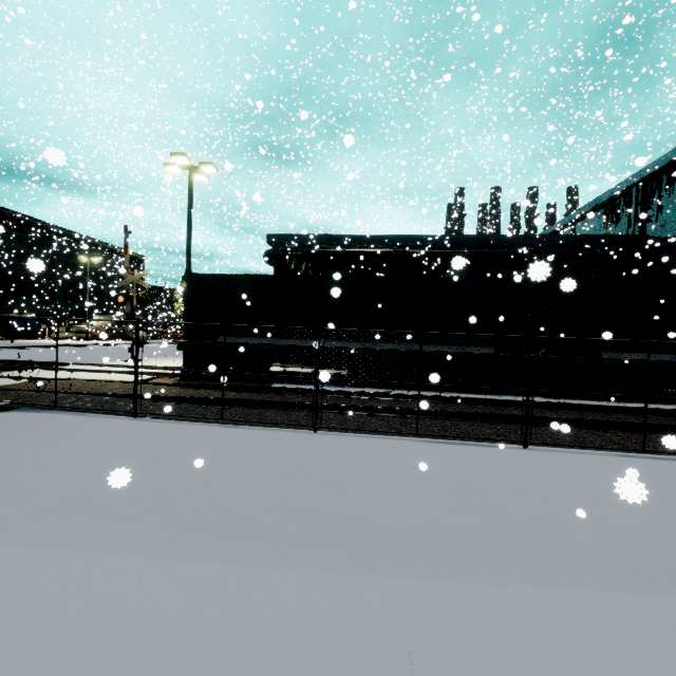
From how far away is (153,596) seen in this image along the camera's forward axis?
238 cm

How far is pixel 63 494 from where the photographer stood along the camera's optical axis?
4488 mm

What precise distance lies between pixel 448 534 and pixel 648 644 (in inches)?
77.7

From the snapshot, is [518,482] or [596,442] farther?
[596,442]

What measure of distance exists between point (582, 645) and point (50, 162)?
187 inches

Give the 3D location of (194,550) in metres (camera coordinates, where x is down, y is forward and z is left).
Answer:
(2.30, 3.65, 1.54)

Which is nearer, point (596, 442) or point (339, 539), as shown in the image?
point (339, 539)

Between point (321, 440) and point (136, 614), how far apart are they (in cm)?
444

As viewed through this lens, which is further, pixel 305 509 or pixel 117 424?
pixel 117 424

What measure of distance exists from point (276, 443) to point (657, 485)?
6056 mm

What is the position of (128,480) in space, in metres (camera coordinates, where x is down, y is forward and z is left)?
(0.95, 2.26, 1.40)

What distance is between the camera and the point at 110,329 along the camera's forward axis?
47.6m

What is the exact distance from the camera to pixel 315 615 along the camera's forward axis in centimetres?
228

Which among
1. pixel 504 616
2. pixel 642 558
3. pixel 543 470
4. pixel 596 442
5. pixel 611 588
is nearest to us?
pixel 504 616

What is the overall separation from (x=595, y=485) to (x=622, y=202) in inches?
1403

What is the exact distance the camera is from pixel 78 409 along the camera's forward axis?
310 inches

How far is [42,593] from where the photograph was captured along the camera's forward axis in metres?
2.39

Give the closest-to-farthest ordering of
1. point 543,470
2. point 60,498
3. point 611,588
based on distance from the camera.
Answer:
point 611,588 → point 60,498 → point 543,470

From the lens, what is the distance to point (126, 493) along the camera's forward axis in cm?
461

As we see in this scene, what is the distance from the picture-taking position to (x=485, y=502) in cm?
444

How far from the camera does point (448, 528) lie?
13.3 ft

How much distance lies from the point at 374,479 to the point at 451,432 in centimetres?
295

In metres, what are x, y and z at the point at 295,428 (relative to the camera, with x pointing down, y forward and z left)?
(1.92, 7.20, 0.91)
